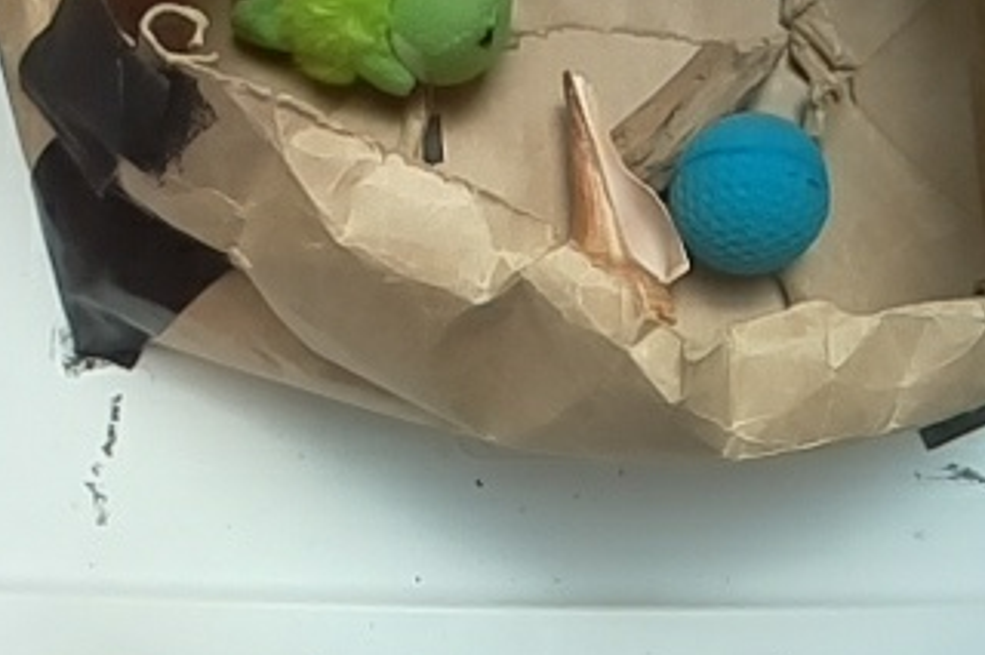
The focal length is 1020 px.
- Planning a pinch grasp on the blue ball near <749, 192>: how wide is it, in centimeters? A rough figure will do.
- 4 centimeters
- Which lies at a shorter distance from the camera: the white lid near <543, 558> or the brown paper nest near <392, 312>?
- The brown paper nest
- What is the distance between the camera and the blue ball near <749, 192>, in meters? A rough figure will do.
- 0.25 meters
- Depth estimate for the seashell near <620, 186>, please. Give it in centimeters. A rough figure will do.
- 27 centimeters
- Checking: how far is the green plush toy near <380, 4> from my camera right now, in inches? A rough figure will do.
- 10 inches
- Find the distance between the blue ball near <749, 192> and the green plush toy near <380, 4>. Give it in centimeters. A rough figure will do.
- 10 centimeters
